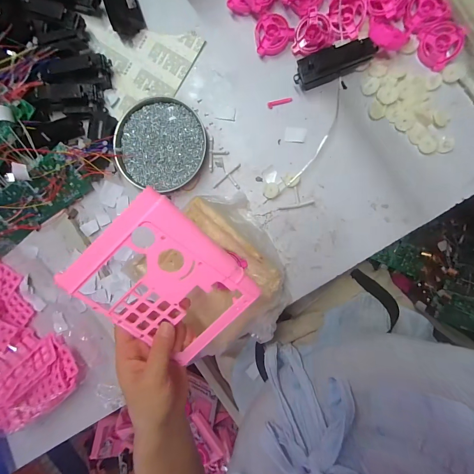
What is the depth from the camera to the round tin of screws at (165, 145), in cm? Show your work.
Edge pixels: (162, 97), (162, 194)
True size across the line of sight ≈ 14.5 cm
Size in the image = 194 − 97 = 97 px
Focal length ≈ 270 px
Depth = focal length × true size / size in the image = 270 × 14.5 / 97 = 40.4 cm
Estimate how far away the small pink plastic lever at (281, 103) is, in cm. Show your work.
Edge pixels: (267, 106), (292, 98)
True size across the line of sight ≈ 3.8 cm
Size in the image = √((292 − 267)² + (106 − 98)²) = 26 px
Depth = focal length × true size / size in the image = 270 × 3.8 / 26 = 39.5 cm
